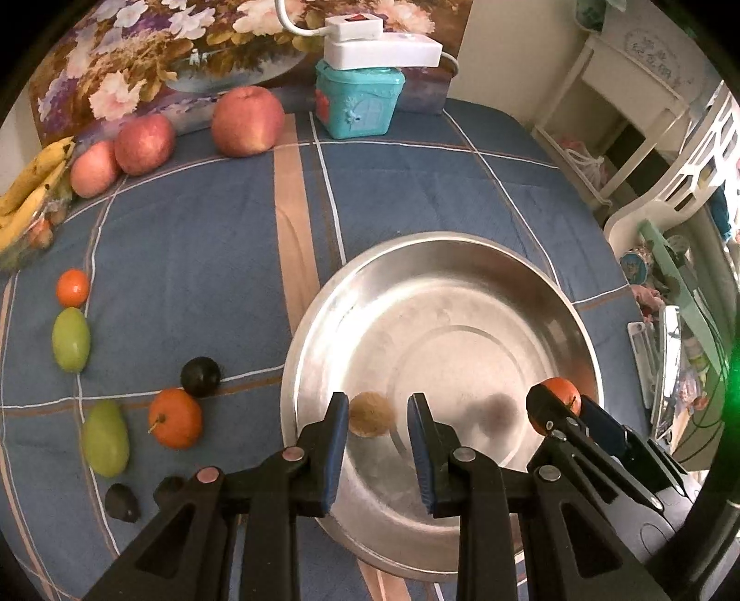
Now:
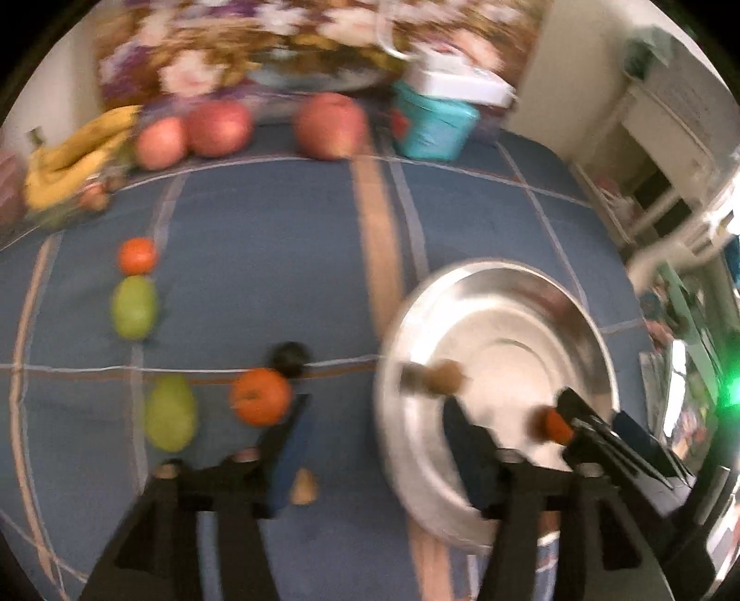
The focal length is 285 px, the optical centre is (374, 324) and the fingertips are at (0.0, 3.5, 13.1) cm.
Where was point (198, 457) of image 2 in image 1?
[137, 481]
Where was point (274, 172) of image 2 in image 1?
[194, 179]
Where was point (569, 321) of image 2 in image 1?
[534, 296]
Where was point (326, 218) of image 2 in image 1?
[242, 218]
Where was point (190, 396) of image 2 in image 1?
[121, 422]
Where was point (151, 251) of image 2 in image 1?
[84, 280]
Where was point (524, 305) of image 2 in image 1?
[474, 283]
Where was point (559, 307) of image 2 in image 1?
[519, 280]
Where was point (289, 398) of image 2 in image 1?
[197, 418]
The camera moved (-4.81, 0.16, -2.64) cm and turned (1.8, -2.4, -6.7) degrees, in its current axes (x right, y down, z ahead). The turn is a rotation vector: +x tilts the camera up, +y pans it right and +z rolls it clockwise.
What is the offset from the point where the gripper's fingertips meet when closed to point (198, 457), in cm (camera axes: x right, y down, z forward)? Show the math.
Match in image 1: (137, 481)
Lens distortion: too large to triangulate
Depth ~ 15.2 cm
Right of the camera ~ -12.1 cm
Down from the camera ~ 9.2 cm
Offset = (right, down, depth) - fingertips = (-12.1, 9.2, 15.2) - (0.0, 3.5, 13.1) = (-12.1, 5.7, 2.1) cm
Between the fingers? no
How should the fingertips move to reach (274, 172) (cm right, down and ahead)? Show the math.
Match in image 1: (194, 179)
Lens distortion: too large to triangulate
Depth ~ 24.9 cm
Right of the camera ~ -10.3 cm
Down from the camera ~ -15.7 cm
Offset = (right, down, depth) - fingertips = (-10.3, -15.7, 24.9) - (0.0, 3.5, 13.1) = (-10.3, -19.2, 11.8) cm
Between the fingers? no
